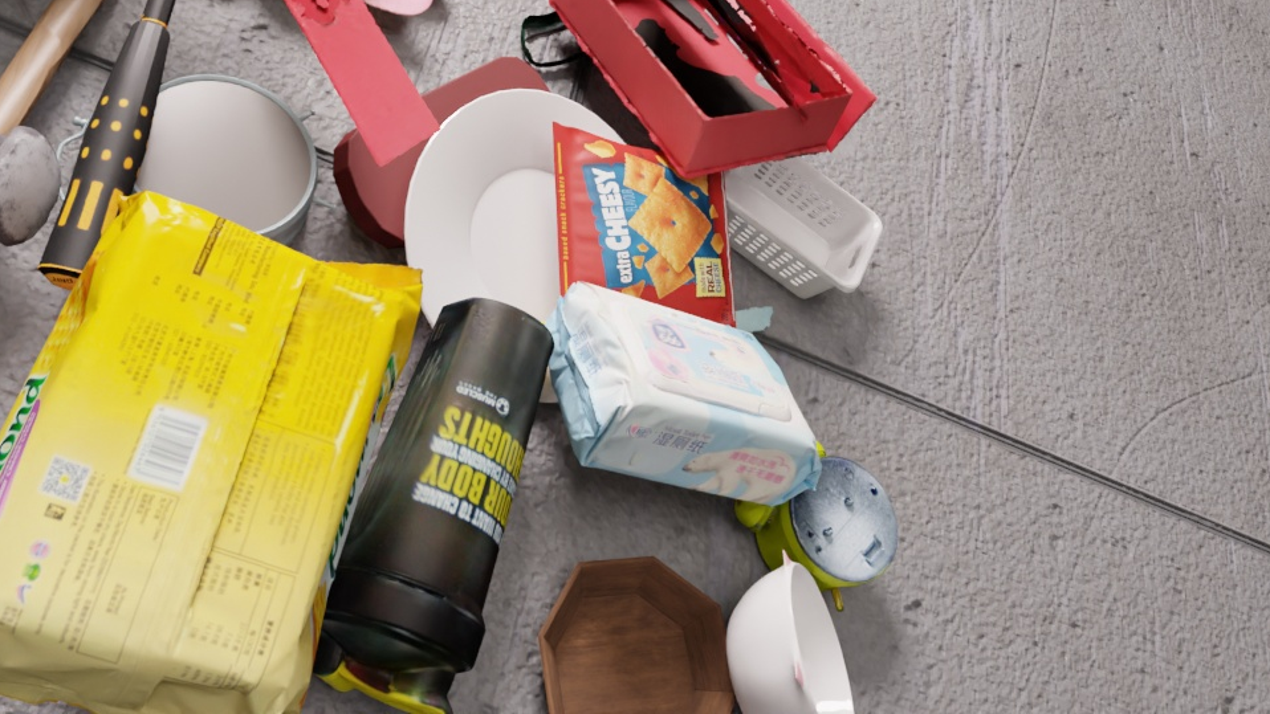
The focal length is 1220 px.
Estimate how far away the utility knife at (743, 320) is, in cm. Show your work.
Edges: (549, 328), (772, 317)
Real size parallel to the image plane ≈ 15.2 cm
Size in the image = √((772 − 549)² + (328 − 317)²) = 223 px
Depth = focal length × real size / size in the image = 1220 × 15.2 / 223 = 83.2 cm
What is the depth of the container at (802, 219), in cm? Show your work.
Edges: (725, 173), (864, 276)
Real size parallel to the image plane ≈ 13.0 cm
Size in the image = √((864 − 725)² + (276 − 173)²) = 173 px
Depth = focal length × real size / size in the image = 1220 × 13.0 / 173 = 91.7 cm
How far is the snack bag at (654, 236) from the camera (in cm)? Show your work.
Edges: (555, 123), (734, 325)
Real size parallel to the image plane ≈ 18.2 cm
Size in the image = √((734 − 555)² + (325 − 123)²) = 270 px
Depth = focal length × real size / size in the image = 1220 × 18.2 / 270 = 82.2 cm
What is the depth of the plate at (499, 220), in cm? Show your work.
Edges: (542, 90), (542, 323)
Real size parallel to the image plane ≈ 15.5 cm
Size in the image = 323 − 90 = 233 px
Depth = focal length × real size / size in the image = 1220 × 15.5 / 233 = 81.2 cm
